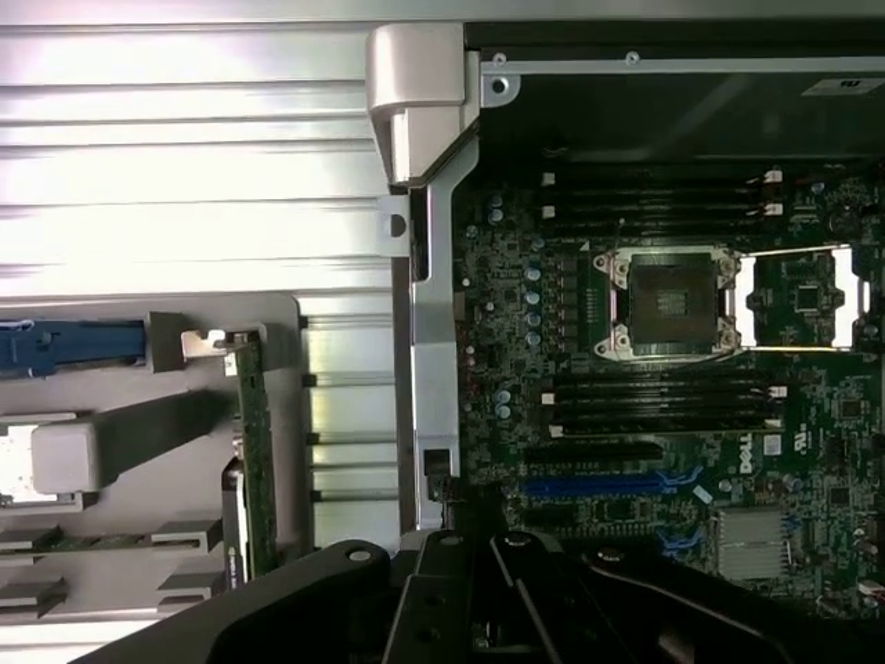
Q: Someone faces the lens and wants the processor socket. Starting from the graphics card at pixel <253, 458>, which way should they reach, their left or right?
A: Left.
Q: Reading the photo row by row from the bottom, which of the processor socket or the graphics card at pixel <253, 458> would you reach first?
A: The graphics card.
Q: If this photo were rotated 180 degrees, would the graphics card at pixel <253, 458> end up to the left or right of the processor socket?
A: Right.
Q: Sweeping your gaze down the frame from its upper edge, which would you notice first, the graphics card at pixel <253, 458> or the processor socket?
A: The processor socket.
